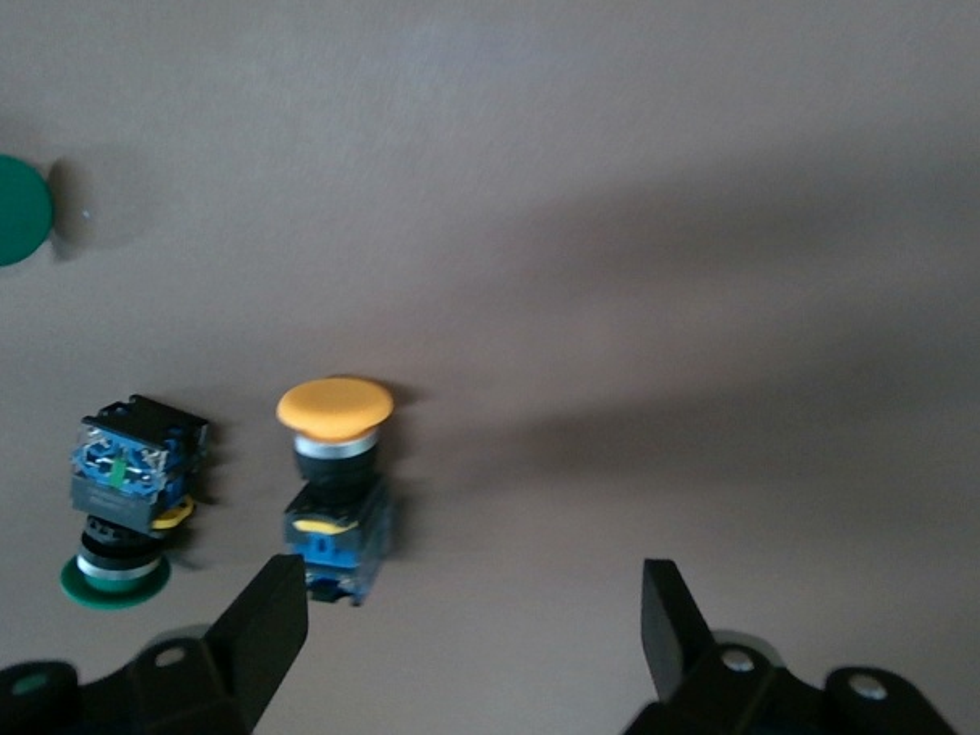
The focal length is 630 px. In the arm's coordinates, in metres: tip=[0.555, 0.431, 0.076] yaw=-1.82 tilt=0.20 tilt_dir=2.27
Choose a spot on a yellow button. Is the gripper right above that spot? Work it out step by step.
Yellow button: pixel (328, 408)
Where the gripper would land: (513, 450)
Gap right in the picture ≈ -0.060 m
Gap up in the picture ≈ 0.026 m
Picture right, in the arm's axes = (cos(yaw), sin(yaw)) = (cos(-1.82), sin(-1.82)) = (-0.247, -0.969)
Picture up, in the arm's axes = (-sin(yaw), cos(yaw)) = (0.969, -0.247)
Move = gap right * picture right + gap up * picture up = -0.060 * (-0.247, -0.969) + 0.026 * (0.969, -0.247) = (0.040, 0.052) m
Target = tip + move = (0.555, 0.431) + (0.040, 0.052) = (0.595, 0.483) m
Distance to move = sqrt(0.040^2 + 0.052^2) = 0.066 m
Lined up (within 0.02 m)? 0.066 >= 0.02, so no
